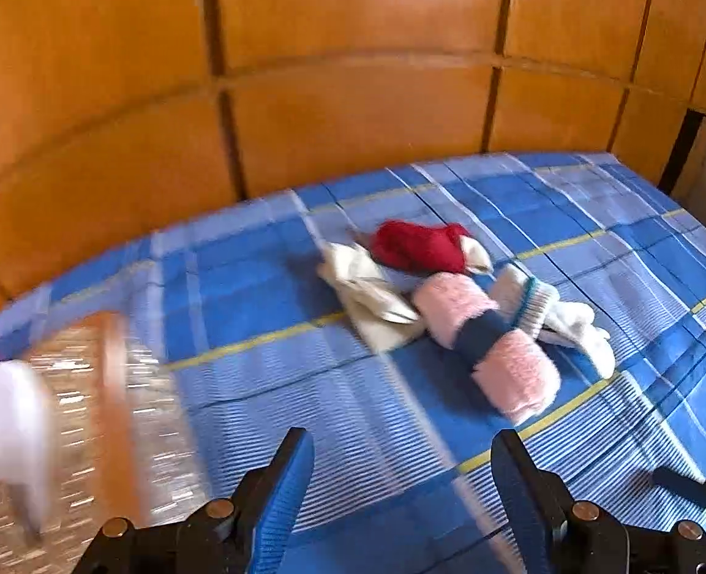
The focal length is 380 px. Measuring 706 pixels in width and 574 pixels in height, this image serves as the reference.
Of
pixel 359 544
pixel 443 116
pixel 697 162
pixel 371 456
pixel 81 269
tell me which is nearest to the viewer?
pixel 359 544

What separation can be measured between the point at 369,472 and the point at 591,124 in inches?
29.97

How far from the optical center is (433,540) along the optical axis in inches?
7.02

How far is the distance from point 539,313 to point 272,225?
29.0cm

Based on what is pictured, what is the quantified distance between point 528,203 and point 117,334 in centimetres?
46.4

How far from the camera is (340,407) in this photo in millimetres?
252

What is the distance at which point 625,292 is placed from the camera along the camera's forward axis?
326 mm

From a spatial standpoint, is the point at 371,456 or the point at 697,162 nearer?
the point at 371,456

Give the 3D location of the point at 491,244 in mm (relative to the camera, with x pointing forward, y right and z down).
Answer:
(381, 145, -47)

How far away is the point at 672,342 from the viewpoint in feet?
0.89

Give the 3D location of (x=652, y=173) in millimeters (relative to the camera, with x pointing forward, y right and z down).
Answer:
(800, 836, -368)

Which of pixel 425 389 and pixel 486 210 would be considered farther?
pixel 486 210

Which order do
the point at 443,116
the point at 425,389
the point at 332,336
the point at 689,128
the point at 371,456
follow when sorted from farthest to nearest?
the point at 689,128
the point at 443,116
the point at 332,336
the point at 425,389
the point at 371,456

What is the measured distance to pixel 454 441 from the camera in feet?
0.75

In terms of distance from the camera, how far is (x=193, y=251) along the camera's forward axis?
386 millimetres

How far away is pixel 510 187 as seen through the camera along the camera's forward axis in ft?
1.55

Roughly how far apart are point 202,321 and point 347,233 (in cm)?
17.3

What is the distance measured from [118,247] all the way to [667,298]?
663mm

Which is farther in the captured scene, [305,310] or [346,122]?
[346,122]

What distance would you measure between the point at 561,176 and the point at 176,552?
2.060ft

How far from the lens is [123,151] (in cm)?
36.3

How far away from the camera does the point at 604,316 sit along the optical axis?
303 mm

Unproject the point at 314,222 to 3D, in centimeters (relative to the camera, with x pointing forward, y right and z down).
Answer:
(41.3, -4.3, -7.1)
